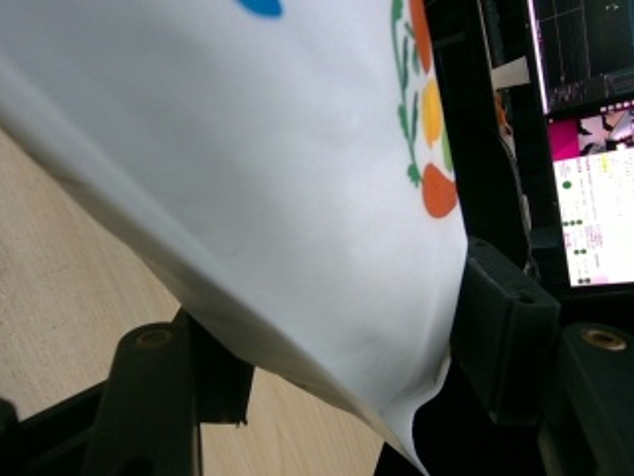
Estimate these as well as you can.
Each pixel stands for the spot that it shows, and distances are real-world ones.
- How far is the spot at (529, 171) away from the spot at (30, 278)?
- 14.0 feet
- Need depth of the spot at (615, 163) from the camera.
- 11.8 feet
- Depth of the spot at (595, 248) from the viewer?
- 12.0 feet
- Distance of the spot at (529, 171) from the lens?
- 12.7 feet
